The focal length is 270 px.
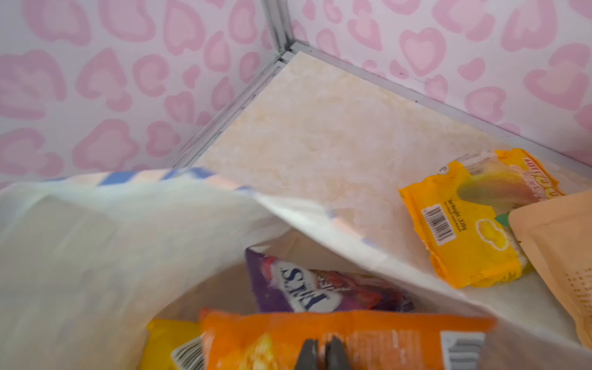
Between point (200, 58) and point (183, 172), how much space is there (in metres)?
0.442

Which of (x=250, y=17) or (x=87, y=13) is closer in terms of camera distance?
(x=87, y=13)

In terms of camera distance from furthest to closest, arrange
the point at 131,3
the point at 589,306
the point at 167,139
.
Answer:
1. the point at 167,139
2. the point at 131,3
3. the point at 589,306

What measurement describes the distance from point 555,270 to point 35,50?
602 mm

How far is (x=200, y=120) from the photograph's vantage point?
0.552 m

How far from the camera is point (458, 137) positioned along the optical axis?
1.256 feet

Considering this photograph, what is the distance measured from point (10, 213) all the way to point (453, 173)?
1.162ft

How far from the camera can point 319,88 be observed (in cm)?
48.8

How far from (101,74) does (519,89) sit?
57.2 centimetres

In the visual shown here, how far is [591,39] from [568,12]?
3.7cm

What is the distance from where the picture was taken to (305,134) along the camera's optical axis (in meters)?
0.449

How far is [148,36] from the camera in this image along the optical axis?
42.4cm

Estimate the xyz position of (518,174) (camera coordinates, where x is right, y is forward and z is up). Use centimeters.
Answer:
(25.3, 28.2, 1.2)

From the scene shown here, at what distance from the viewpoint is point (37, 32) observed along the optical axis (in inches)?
13.48

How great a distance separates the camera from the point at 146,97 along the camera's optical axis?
45.9cm

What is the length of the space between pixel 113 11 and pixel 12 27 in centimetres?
10.2

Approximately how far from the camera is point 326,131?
0.442m

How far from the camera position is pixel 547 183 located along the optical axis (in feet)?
0.908

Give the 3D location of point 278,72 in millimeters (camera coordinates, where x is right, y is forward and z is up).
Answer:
(-31, 543, 205)

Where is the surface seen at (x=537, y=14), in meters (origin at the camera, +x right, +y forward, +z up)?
(0.265, 0.281, 0.176)

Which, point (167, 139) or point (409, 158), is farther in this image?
point (167, 139)

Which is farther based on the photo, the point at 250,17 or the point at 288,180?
the point at 250,17

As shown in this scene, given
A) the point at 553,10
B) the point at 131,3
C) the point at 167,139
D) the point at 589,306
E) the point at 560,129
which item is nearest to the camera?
the point at 589,306
